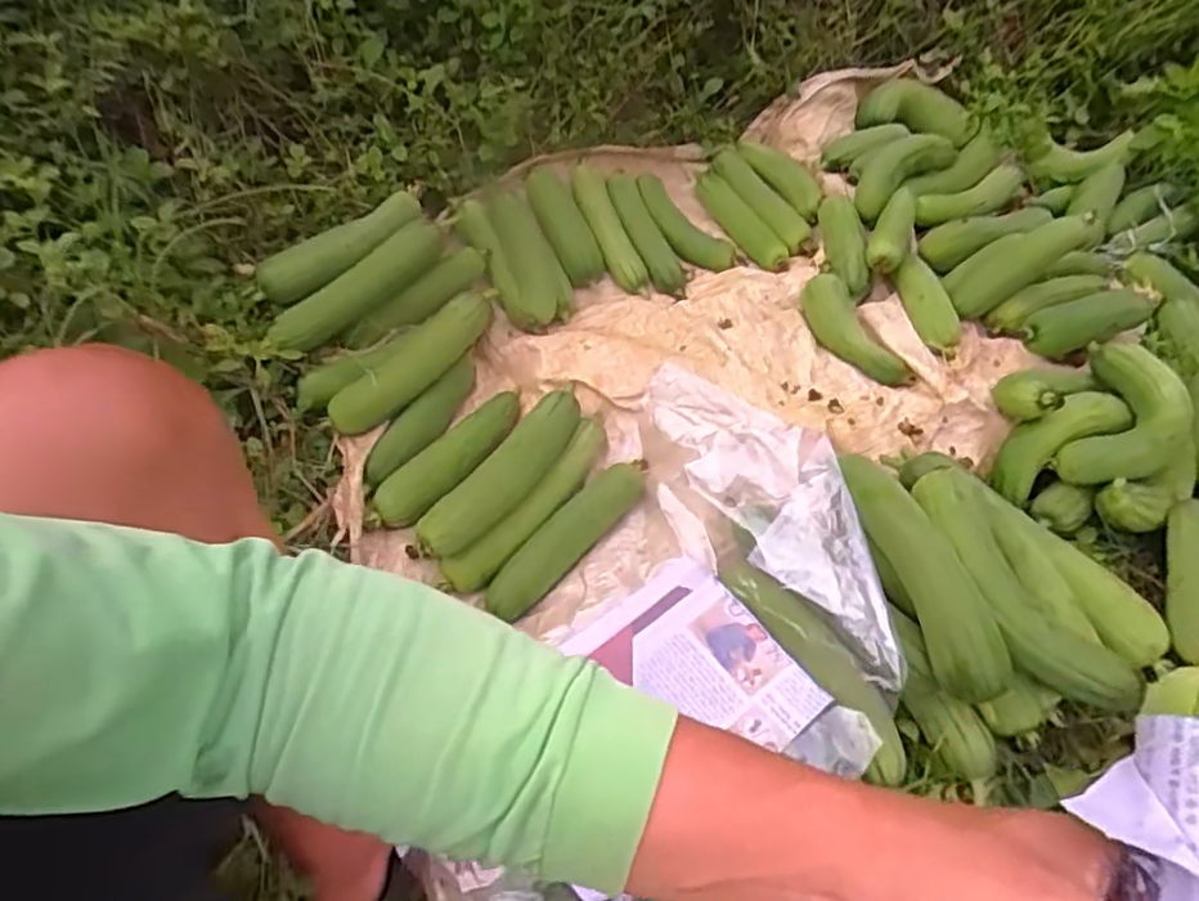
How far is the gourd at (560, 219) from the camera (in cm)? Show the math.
Endpoints: (535, 168), (591, 282)
Actual span ~ 18.3 cm
Span in pixels = sqrt((591 - 535)**2 + (282 - 168)**2) = 127 px
Focal length ~ 760 px
Depth = focal length * actual span / span in pixels = 760 * 18.3 / 127 = 109.5 cm
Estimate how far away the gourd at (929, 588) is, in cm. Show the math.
Endpoints: (870, 459), (987, 700)
Actual span ~ 23.2 cm
Span in pixels = sqrt((987 - 870)**2 + (700 - 459)**2) = 268 px
Depth = focal length * actual span / span in pixels = 760 * 23.2 / 268 = 65.8 cm
